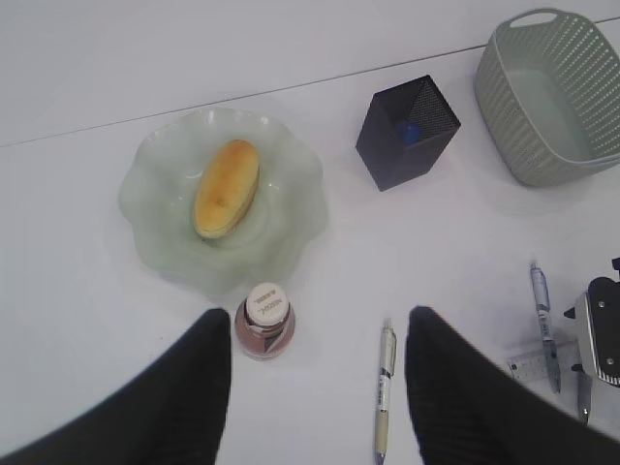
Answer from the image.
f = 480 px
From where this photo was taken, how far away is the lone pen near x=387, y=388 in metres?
0.495 metres.
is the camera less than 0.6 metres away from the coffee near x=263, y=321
Yes.
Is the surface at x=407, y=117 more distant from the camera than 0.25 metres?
Yes.
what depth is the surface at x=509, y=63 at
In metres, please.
0.658 metres.
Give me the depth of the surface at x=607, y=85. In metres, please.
0.603 metres.
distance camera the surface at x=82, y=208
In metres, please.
0.543 metres.
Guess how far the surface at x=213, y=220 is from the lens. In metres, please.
0.489 metres.
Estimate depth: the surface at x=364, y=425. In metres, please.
0.487 metres.
